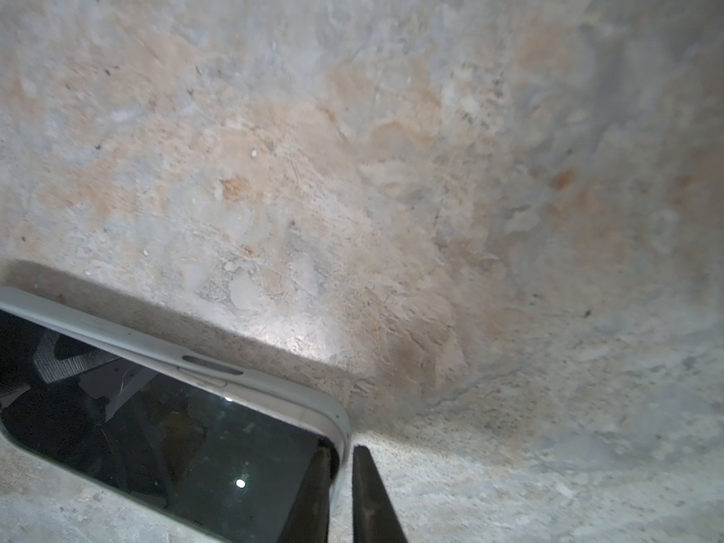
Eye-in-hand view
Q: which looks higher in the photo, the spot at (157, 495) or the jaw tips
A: The jaw tips.
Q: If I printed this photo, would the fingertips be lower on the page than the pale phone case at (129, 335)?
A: Yes.
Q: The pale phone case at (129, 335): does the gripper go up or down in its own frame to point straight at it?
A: Up.
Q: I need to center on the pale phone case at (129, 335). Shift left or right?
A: Left.
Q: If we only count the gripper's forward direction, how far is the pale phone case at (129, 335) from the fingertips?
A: 3.0 cm.
